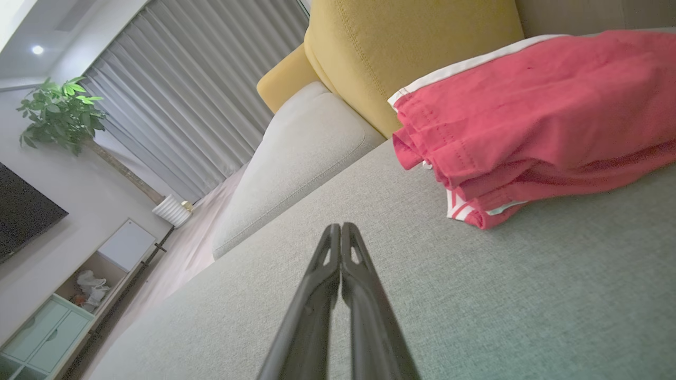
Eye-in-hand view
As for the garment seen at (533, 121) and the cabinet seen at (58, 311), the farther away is the cabinet.
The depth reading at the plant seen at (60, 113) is 2.46 metres.
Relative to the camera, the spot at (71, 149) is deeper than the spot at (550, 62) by 2.53 metres.
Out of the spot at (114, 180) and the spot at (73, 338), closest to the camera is the spot at (73, 338).
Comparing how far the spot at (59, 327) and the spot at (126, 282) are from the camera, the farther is the spot at (126, 282).
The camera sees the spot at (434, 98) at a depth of 0.20 metres.
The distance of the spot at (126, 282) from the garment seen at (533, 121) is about 2.94 metres.
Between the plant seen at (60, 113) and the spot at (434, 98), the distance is 3.75 metres.
